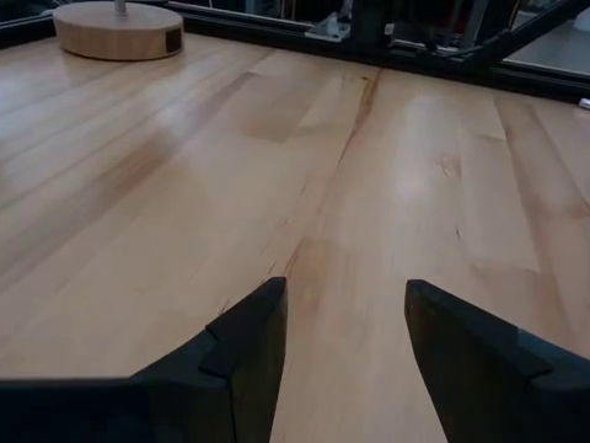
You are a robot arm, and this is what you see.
Prompt: Determine the distance from pixel x=348, y=217 to pixel x=235, y=133. (Unit: meters)
Response: 0.132

Prompt: Quick one: depth of pixel x=235, y=133 in meters?
Response: 0.324

Prompt: Is pixel x=348, y=217 out past 0.1 m from the camera? Return a boolean.
Response: true

Prompt: From where this photo was taken, how far away is pixel x=12, y=74 in meters?
Response: 0.382

Prompt: distance from camera to pixel x=493, y=188 in meters?
Response: 0.288

Prompt: Find the depth of pixel x=314, y=47. (Unit: meters)
Response: 0.525

